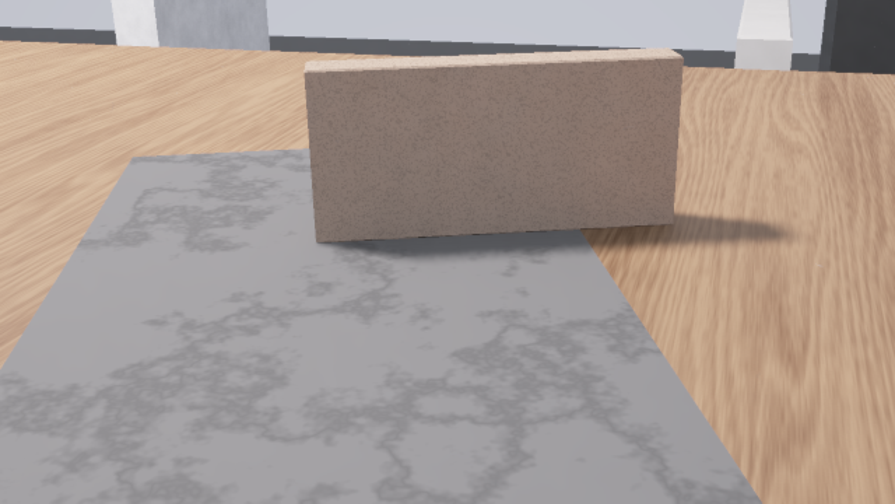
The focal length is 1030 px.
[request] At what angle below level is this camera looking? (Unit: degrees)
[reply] 21
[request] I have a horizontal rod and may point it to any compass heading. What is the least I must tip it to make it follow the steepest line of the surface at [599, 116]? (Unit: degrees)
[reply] 90
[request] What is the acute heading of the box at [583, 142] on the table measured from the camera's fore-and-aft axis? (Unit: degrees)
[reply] 85
